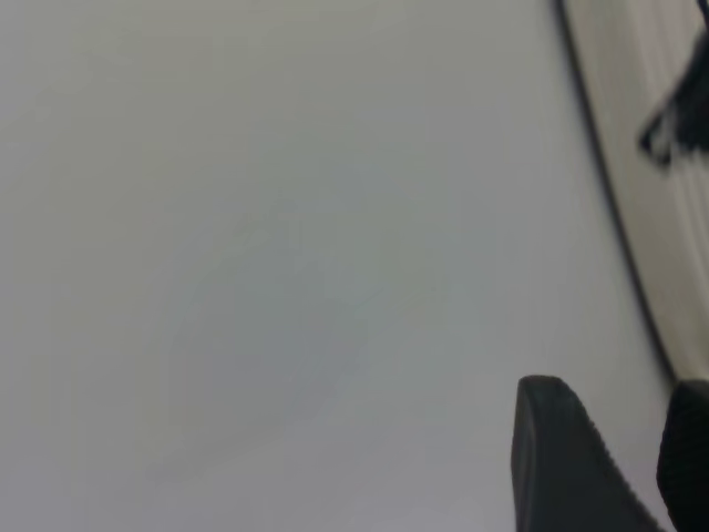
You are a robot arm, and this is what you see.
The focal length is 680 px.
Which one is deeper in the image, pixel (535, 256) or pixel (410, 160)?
pixel (535, 256)

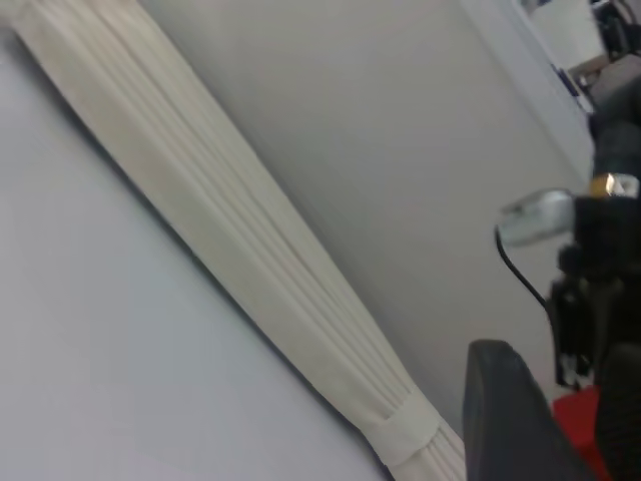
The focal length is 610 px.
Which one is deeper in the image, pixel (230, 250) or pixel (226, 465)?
pixel (230, 250)

